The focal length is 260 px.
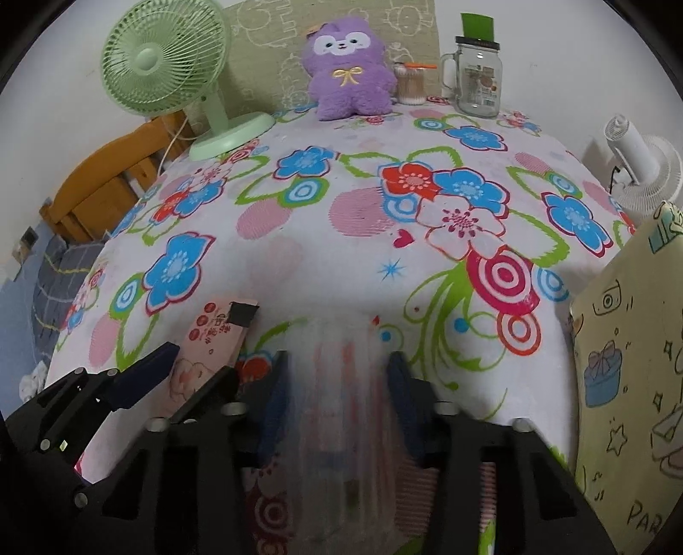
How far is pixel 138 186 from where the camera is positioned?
56.1 cm

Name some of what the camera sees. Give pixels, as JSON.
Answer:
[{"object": "clear plastic packet", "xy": [341, 405]}]

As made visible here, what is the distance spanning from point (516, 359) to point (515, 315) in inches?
1.05

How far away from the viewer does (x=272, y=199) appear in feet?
0.75

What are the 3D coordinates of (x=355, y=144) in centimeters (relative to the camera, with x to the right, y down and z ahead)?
(1.9, -17.2, 27.2)

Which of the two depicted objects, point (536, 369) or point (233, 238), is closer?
point (536, 369)

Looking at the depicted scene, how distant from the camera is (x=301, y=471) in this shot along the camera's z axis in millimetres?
90

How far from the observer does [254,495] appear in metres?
0.10

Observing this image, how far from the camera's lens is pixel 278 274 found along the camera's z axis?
17.2 centimetres

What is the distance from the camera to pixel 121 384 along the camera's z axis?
0.09 m

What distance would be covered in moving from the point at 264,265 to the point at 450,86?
458mm

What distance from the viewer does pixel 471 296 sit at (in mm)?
138

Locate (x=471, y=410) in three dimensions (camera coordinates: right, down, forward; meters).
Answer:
(0.062, 0.055, 0.104)

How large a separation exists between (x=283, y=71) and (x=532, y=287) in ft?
1.79

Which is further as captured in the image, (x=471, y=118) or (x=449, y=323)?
(x=471, y=118)

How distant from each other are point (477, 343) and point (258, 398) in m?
0.11

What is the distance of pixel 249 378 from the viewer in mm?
132

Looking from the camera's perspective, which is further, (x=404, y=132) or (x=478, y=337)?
(x=404, y=132)
